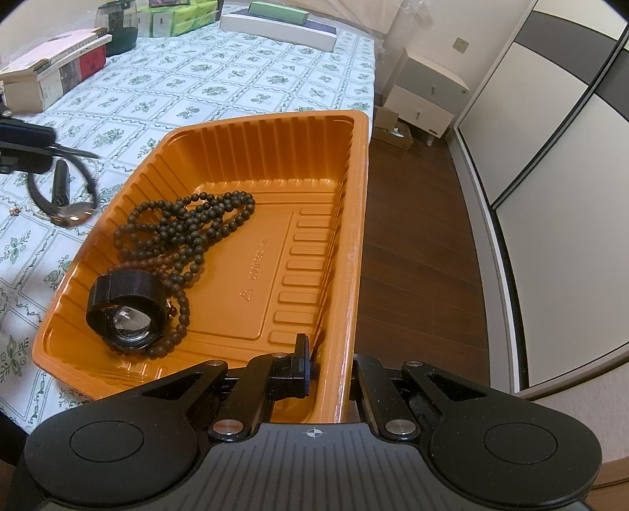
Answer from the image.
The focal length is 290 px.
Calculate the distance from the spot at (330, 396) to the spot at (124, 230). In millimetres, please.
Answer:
198 millimetres
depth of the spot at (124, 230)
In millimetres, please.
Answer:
194 millimetres
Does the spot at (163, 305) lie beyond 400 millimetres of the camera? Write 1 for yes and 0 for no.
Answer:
0
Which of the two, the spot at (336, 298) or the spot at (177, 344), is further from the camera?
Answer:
the spot at (177, 344)
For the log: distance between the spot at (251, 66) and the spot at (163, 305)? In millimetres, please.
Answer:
566 millimetres
